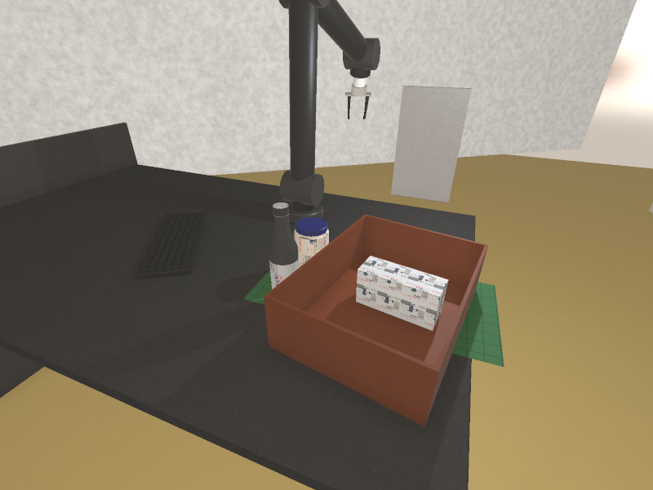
How much distance separates the camera from the box near column 401, row 291?
[A] 0.67 m [B] 1.29 m [C] 0.18 m [D] 0.35 m
-> [A]
Find the depth of point column 432, row 396.
[A] 0.47 m [B] 0.31 m
-> [A]
Which sits further from the lens, the bottle near column 282, row 247 or point column 428, row 261?
[A] the bottle near column 282, row 247 [B] point column 428, row 261
-> [B]
Taking point column 264, row 357 as the reference, how far behind it is point column 67, row 184 in depth?
[A] 0.38 m [B] 1.50 m [C] 2.97 m [D] 0.76 m
-> [D]
Estimate the camera's range to point column 247, row 363.
[A] 2.94 m [B] 1.74 m [C] 1.03 m [D] 0.61 m
-> [D]
How far is point column 439, row 255 from me, looking through this camera?
[A] 1.13 m [B] 0.81 m [C] 0.41 m [D] 0.58 m
-> [B]
